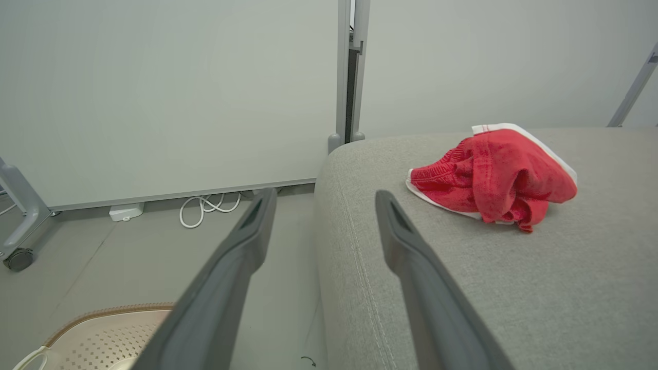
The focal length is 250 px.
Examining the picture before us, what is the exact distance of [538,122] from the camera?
2.848 feet

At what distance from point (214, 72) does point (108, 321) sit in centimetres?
56.8

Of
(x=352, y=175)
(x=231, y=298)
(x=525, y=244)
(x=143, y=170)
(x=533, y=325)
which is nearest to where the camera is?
(x=231, y=298)

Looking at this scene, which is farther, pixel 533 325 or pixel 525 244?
pixel 525 244

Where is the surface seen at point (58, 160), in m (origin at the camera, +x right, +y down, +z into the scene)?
(-0.758, -0.061, 0.674)

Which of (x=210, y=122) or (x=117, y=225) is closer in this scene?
(x=210, y=122)

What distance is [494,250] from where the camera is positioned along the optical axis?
0.260 meters

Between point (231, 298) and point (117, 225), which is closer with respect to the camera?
point (231, 298)

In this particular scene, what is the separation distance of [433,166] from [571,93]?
91.0cm

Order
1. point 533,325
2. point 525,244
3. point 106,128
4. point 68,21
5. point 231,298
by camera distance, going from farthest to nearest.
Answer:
point 106,128 > point 68,21 > point 525,244 > point 533,325 > point 231,298

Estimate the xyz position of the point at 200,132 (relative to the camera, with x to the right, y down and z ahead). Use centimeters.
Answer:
(-35.7, -13.9, 70.7)

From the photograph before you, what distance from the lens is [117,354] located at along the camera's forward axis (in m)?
0.453

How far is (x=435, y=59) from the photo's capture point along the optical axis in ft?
2.272

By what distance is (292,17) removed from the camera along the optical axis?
1.934 feet

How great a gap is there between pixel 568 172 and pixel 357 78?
54.2 cm

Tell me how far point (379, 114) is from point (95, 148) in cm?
81.7

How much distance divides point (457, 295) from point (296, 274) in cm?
63.5

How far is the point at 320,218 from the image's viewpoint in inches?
17.17

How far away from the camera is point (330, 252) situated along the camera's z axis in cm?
34.9

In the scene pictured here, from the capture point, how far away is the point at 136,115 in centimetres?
65.1

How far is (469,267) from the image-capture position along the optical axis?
24.8 cm

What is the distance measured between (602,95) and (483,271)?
110.3 cm

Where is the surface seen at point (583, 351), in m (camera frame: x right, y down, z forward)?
(0.206, 0.137, 0.184)
